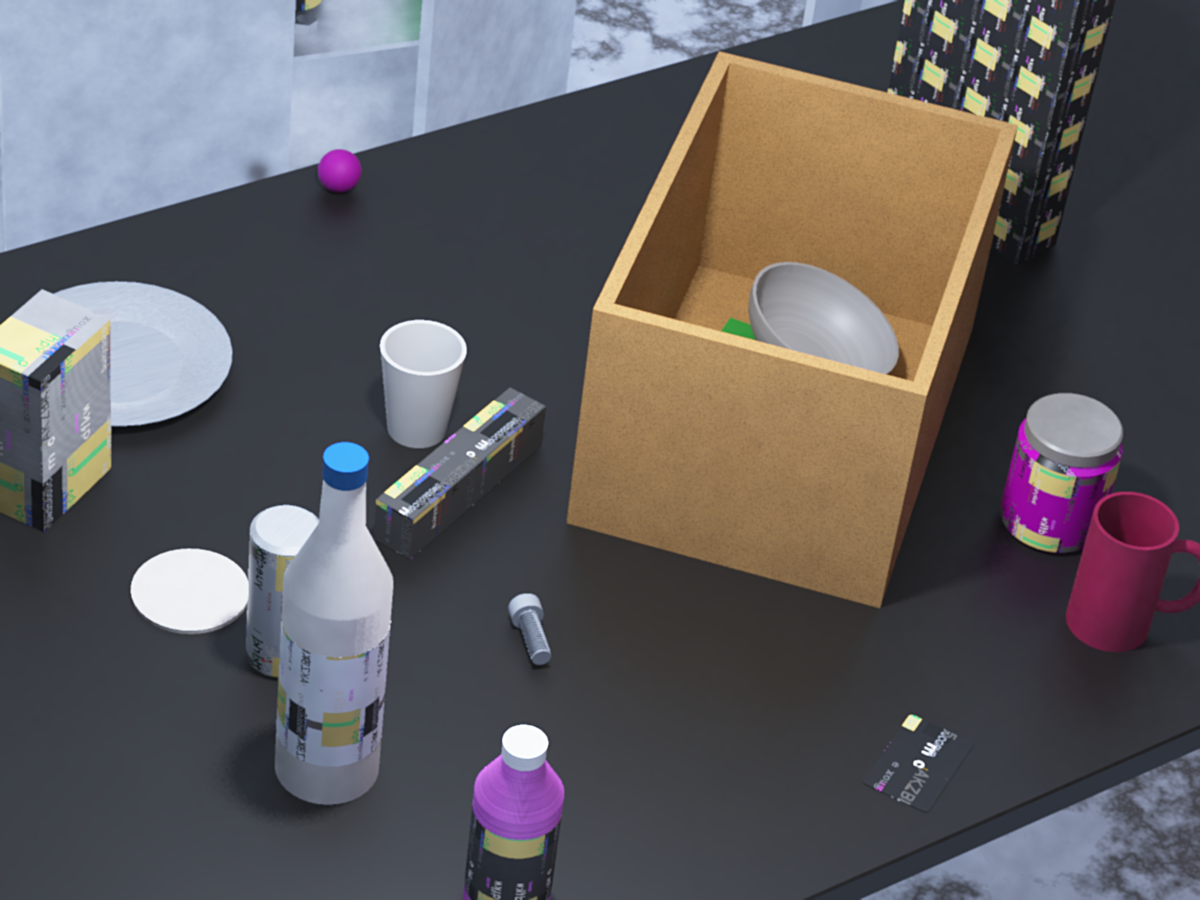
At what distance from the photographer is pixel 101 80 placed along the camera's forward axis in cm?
330.5

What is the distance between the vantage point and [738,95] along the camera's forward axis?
8.767ft

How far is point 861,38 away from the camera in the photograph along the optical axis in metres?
3.106

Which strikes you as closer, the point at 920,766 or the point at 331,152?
the point at 920,766

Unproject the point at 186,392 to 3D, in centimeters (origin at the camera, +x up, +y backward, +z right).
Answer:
(4.7, -258.4, -34.0)

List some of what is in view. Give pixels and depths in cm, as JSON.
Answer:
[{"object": "cup", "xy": [420, 380], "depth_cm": 251.8}, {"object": "bowl", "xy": [820, 317], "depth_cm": 271.4}]

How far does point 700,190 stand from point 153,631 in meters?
0.630

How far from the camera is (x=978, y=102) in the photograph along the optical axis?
2.802 metres

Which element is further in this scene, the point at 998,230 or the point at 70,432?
the point at 998,230

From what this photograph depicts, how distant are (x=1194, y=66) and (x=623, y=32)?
5.163 feet

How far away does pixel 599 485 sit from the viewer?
2.491m

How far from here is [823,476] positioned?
242.0cm

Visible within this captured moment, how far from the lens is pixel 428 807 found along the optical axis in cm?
228.0

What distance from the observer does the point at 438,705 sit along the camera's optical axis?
7.738 ft

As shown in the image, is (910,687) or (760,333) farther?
(760,333)

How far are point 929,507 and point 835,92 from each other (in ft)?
1.181

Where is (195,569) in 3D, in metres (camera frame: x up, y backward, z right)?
(-0.093, -2.437, -0.313)

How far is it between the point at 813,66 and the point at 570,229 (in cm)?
37.7
